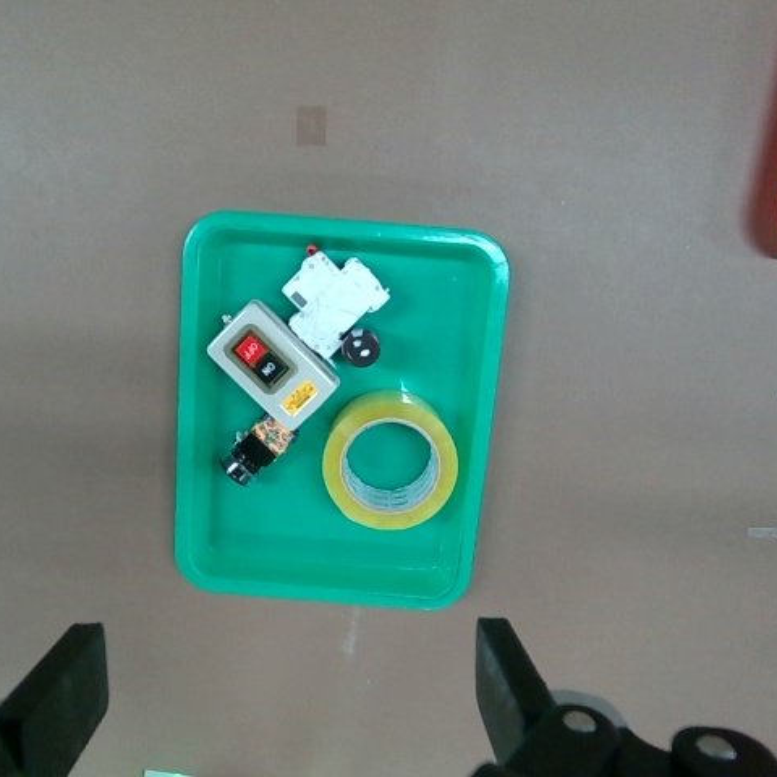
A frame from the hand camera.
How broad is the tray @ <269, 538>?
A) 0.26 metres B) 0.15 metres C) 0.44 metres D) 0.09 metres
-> A
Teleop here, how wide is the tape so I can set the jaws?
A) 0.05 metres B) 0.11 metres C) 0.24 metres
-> B
